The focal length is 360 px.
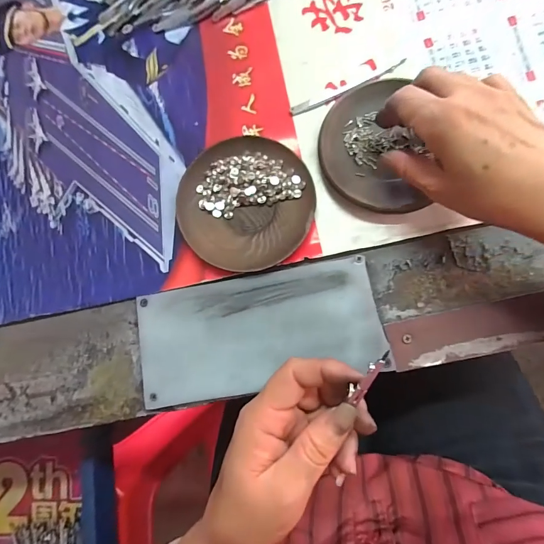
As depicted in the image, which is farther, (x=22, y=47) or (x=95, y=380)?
(x=22, y=47)

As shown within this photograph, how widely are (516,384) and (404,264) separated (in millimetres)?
190

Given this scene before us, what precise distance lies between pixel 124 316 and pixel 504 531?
318mm

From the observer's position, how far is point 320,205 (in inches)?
11.95

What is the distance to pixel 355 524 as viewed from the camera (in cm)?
28.8

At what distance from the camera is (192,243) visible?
0.301 metres

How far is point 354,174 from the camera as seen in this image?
11.69 inches

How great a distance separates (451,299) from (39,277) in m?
0.361

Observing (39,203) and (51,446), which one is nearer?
(39,203)

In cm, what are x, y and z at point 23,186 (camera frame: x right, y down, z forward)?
(-24.0, -8.3, 34.3)

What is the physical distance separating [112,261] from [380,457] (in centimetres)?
30.9

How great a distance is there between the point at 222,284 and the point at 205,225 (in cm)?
5.3

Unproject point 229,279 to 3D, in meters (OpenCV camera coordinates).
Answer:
(-0.036, 0.006, 0.303)

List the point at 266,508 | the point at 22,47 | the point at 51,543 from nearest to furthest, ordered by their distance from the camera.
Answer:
the point at 266,508 < the point at 22,47 < the point at 51,543

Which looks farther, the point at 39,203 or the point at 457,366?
the point at 457,366

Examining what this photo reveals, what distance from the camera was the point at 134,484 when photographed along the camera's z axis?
19.05 inches

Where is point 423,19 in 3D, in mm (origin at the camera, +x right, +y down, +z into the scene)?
(136, -226, 318)

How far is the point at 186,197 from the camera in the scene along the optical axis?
0.308 metres

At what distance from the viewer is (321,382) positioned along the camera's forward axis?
20.4 centimetres

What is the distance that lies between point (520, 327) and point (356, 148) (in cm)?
25.5

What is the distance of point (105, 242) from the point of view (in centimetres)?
32.6

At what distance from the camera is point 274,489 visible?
0.632 ft

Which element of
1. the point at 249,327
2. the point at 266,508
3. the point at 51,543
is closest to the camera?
the point at 266,508
